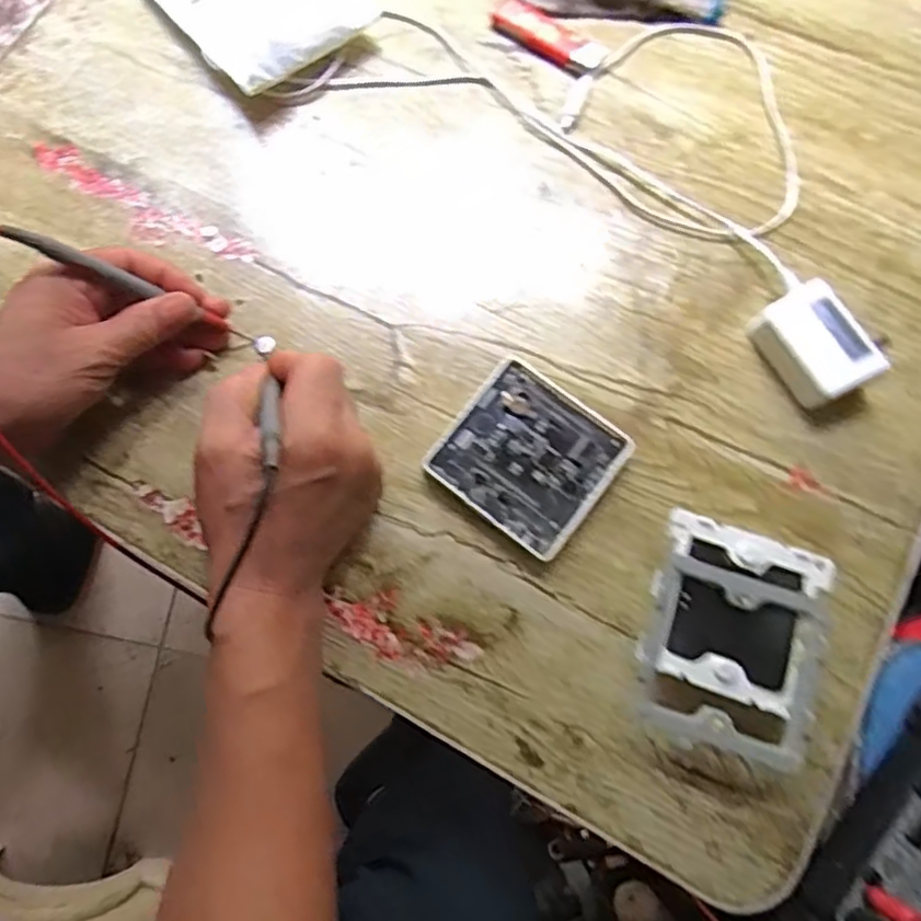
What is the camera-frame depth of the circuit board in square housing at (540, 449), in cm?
40.1
